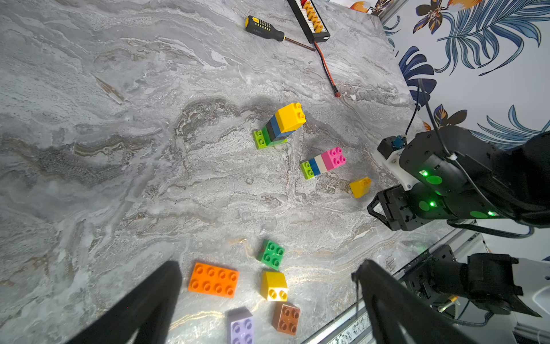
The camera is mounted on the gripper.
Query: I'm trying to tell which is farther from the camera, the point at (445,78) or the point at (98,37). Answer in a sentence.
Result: Given the point at (445,78) and the point at (98,37), the farther one from the lens is the point at (445,78).
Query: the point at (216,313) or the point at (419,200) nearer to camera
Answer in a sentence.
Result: In this photo, of the point at (216,313) and the point at (419,200), the one closer to the camera is the point at (216,313).
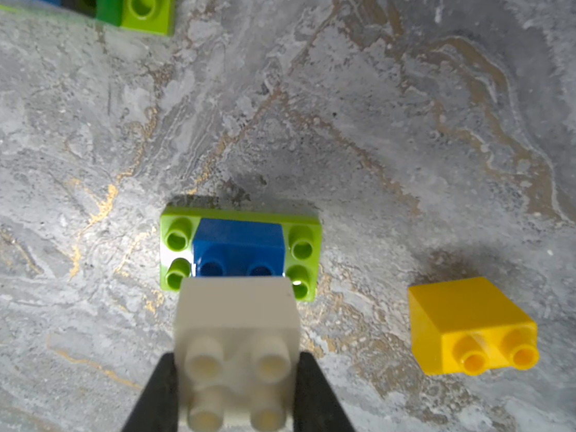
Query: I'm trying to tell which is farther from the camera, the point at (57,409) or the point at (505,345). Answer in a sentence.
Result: Given the point at (57,409) and the point at (505,345), the farther one from the lens is the point at (57,409).
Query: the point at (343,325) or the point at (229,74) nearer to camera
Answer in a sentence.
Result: In this photo, of the point at (343,325) and the point at (229,74), the one closer to the camera is the point at (229,74).
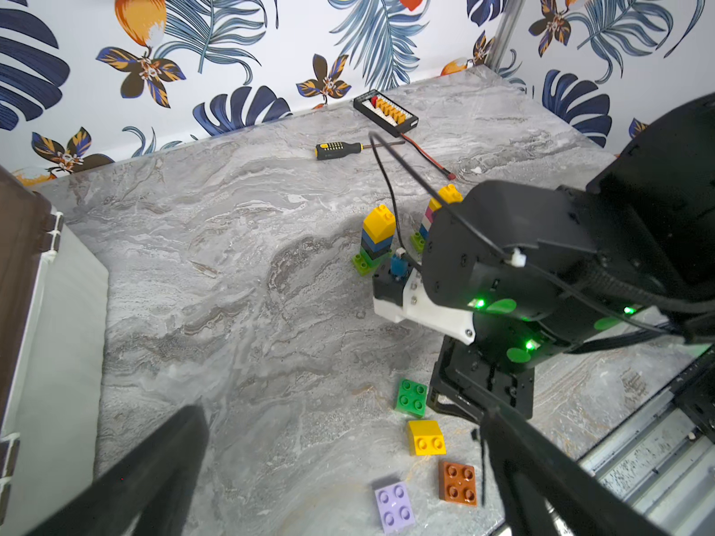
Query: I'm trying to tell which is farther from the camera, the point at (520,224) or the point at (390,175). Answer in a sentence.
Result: Given the point at (520,224) and the point at (390,175), the farther one from the lens is the point at (390,175).
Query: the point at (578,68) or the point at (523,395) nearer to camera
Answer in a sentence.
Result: In this photo, of the point at (578,68) and the point at (523,395), the one closer to the camera is the point at (523,395).
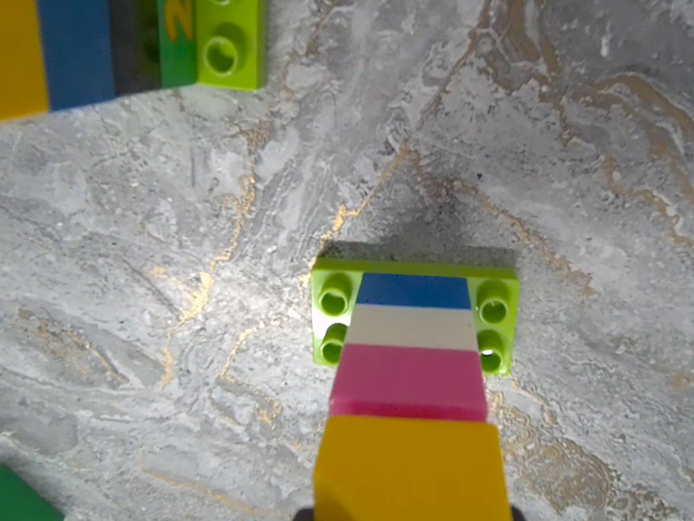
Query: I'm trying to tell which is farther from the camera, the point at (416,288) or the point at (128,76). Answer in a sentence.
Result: Given the point at (416,288) and the point at (128,76), the farther one from the lens is the point at (416,288).
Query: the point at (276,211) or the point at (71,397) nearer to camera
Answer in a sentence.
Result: In this photo, of the point at (276,211) and the point at (71,397), the one closer to the camera is the point at (276,211).
